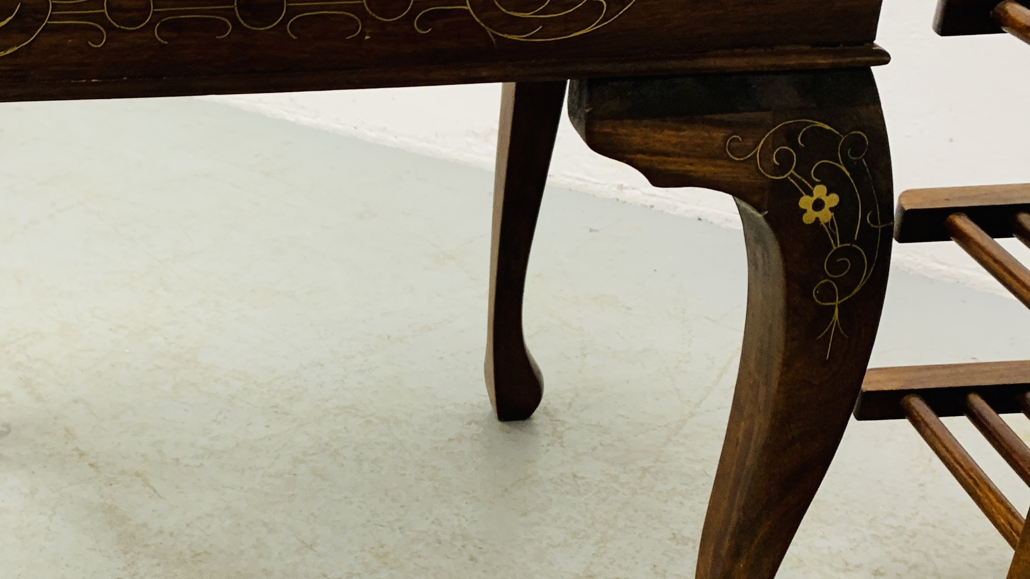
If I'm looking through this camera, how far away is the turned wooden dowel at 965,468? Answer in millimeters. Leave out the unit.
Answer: 908
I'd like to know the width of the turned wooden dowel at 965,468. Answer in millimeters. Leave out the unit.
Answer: 14
